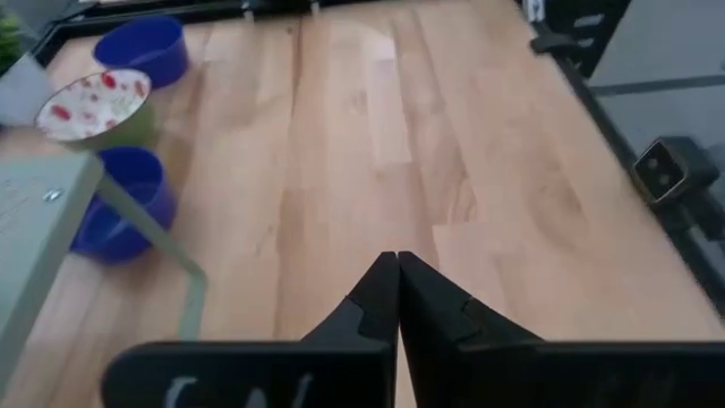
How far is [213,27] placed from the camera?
0.59 metres

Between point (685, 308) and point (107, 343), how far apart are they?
458mm

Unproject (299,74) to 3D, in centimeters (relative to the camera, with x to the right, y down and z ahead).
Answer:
(-8.9, -18.0, 49.3)

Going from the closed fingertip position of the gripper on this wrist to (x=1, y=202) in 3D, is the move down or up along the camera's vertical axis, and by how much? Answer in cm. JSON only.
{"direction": "up", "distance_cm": 2.2}

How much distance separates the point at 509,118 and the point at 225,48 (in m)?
0.42

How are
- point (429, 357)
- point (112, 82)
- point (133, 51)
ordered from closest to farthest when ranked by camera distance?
1. point (429, 357)
2. point (112, 82)
3. point (133, 51)

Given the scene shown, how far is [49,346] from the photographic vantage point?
0.30 metres

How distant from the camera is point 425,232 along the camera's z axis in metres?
0.34

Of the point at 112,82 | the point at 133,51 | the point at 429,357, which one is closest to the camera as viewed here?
the point at 429,357

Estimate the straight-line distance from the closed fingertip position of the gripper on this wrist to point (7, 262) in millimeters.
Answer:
183

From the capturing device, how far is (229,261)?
0.33 meters

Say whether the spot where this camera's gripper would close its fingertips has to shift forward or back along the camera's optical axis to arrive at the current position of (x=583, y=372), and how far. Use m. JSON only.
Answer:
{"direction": "back", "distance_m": 0.075}

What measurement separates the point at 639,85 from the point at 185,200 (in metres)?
2.08

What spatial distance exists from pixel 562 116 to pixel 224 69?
442 millimetres

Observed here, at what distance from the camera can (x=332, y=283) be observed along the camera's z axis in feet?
1.03

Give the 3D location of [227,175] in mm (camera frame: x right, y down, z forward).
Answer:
(-149, -35, 395)

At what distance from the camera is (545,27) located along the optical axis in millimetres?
517

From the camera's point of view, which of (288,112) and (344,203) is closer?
(344,203)

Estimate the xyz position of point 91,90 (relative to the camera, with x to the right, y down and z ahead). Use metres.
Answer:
(-0.329, -0.141, 0.435)

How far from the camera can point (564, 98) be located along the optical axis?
1.400 feet

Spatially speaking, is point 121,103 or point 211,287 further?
point 121,103

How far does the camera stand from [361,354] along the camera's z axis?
35 mm

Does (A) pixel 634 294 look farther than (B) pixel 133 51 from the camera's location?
No

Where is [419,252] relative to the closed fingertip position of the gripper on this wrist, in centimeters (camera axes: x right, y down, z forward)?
(3.8, 2.0, 21.4)

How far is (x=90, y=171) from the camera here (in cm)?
20.2

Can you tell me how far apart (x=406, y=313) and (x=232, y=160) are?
36.5 centimetres

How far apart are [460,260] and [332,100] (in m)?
0.26
